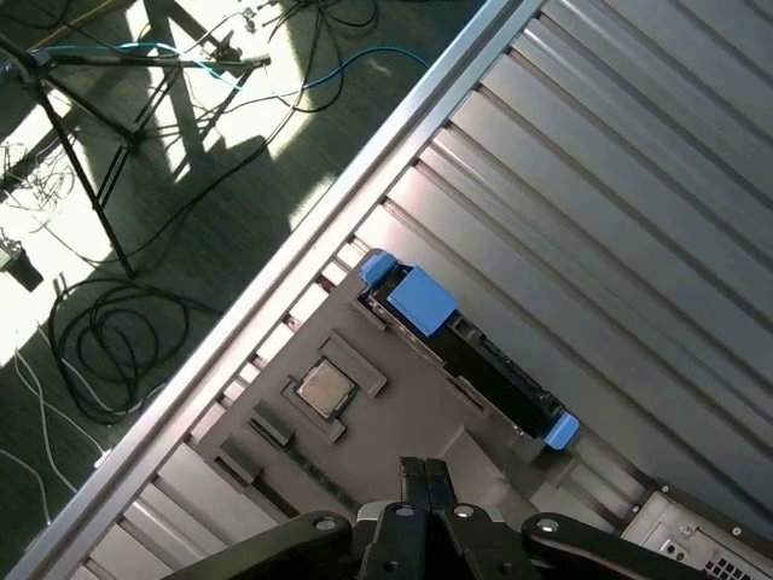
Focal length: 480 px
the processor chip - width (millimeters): 34
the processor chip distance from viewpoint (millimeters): 355
